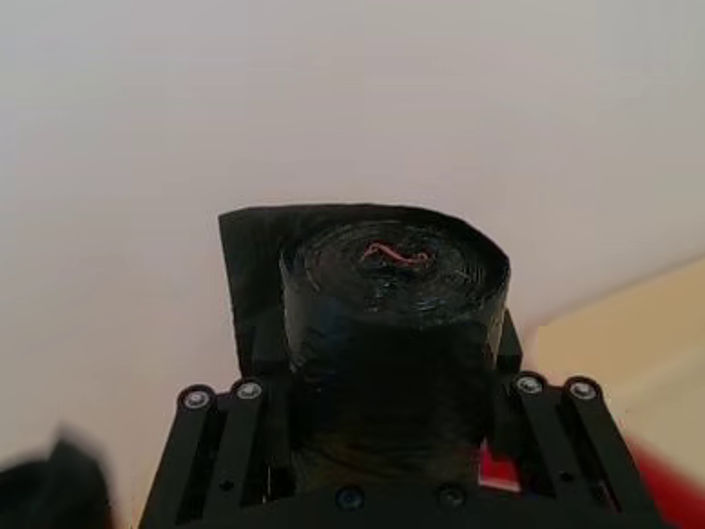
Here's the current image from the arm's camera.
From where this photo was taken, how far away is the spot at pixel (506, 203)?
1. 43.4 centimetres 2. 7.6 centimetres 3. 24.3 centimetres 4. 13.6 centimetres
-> 1. 43.4 centimetres
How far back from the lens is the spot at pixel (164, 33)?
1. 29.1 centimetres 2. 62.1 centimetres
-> 1. 29.1 centimetres
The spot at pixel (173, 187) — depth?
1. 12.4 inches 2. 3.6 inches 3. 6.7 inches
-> 1. 12.4 inches
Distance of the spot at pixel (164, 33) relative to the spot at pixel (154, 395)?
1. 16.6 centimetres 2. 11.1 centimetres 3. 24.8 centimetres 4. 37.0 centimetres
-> 1. 16.6 centimetres
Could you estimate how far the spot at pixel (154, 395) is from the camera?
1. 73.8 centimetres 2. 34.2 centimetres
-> 2. 34.2 centimetres
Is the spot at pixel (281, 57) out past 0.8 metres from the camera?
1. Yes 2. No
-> 2. No
